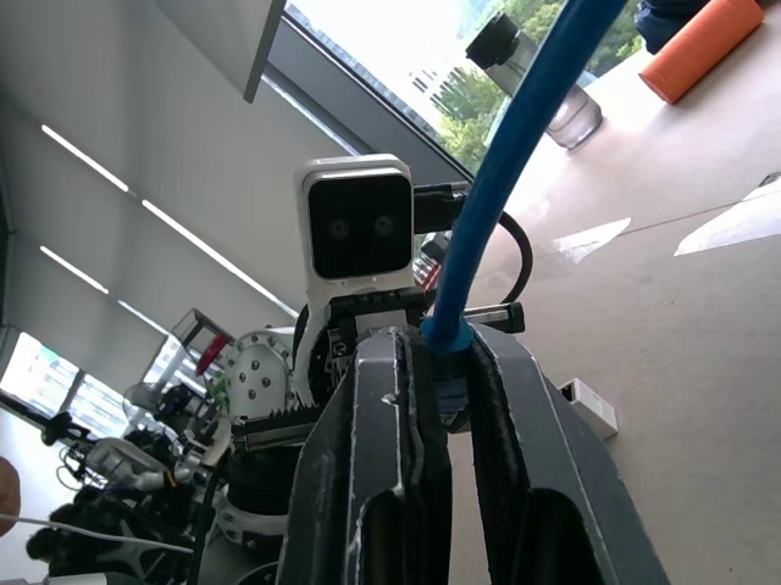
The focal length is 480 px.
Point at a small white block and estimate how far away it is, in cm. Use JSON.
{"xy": [590, 408], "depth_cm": 28.2}
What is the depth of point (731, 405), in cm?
23.3
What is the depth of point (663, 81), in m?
0.497
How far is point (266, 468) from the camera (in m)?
0.257
